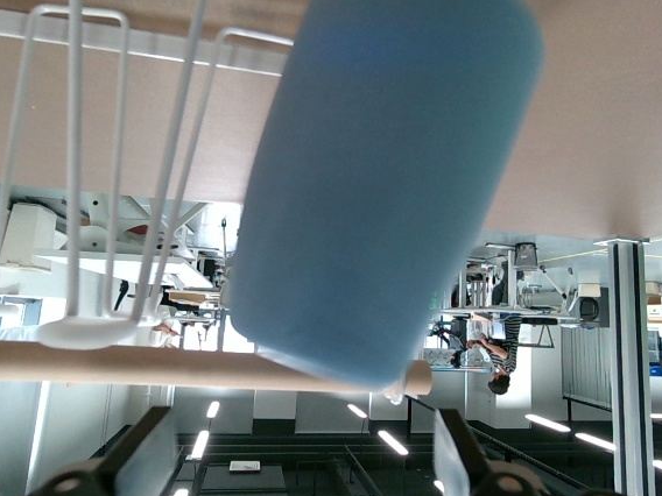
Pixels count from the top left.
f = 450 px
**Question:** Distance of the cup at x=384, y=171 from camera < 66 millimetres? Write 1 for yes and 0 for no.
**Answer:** 0

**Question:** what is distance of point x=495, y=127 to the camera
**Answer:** about 140 millimetres

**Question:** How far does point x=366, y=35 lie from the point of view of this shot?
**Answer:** about 134 millimetres

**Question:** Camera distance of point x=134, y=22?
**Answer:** about 226 millimetres

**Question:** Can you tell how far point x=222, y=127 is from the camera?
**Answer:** about 350 millimetres

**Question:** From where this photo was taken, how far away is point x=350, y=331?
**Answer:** about 135 millimetres

